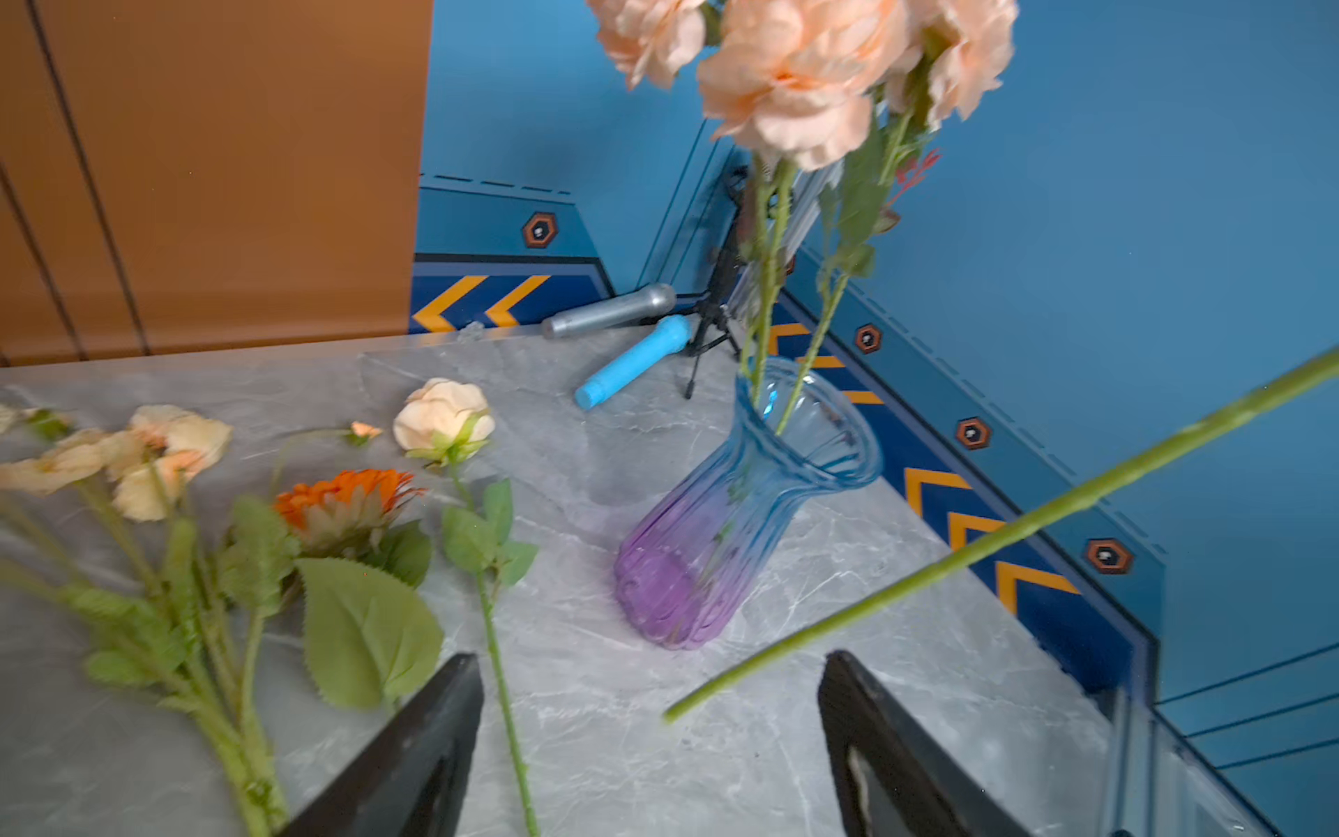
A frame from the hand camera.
1. Is `depth(the vase) - depth(the grey microphone)` positive or negative?
negative
2. Which direction, left or right, would the white rose at (x=439, y=408) need to go to end up on the other side of the vase as seen by the camera?
right
3. Does moving the white rose at (x=439, y=408) a short way to the right in the image take it farther from the grey microphone?
no
